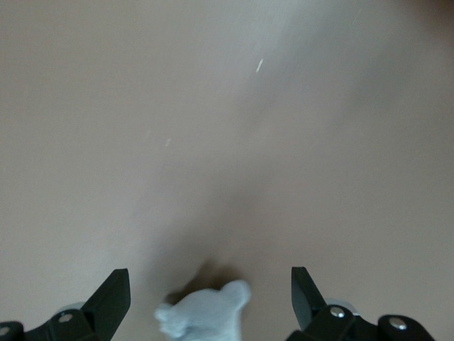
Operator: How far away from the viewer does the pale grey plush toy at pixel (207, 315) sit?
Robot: 313 millimeters
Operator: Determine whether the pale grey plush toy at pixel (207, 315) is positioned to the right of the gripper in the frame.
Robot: no
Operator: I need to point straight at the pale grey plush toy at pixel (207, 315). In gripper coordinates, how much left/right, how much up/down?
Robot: 12 millimeters left / 122 millimeters down
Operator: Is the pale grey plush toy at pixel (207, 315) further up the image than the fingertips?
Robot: no
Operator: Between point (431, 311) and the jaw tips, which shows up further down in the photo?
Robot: point (431, 311)
